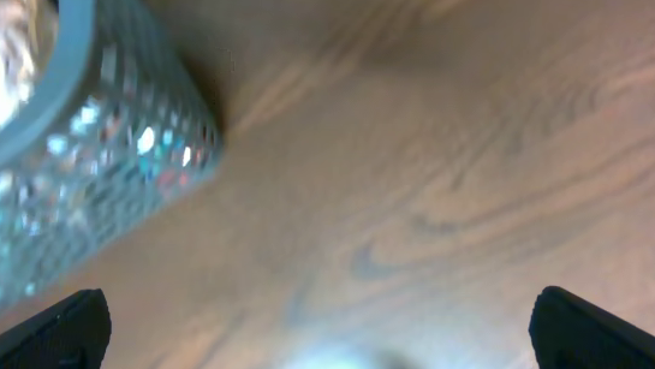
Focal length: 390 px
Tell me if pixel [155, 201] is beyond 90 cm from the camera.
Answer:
No.
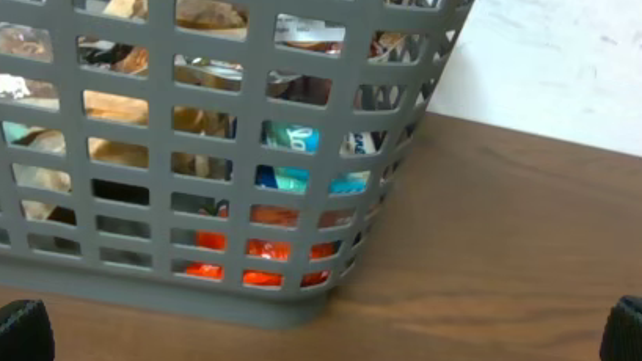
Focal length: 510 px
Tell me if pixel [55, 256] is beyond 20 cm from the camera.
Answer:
Yes.
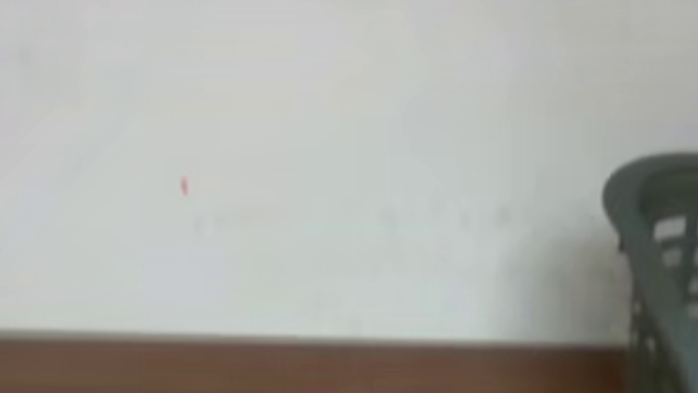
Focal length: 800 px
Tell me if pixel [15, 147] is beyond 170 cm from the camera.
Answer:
No.
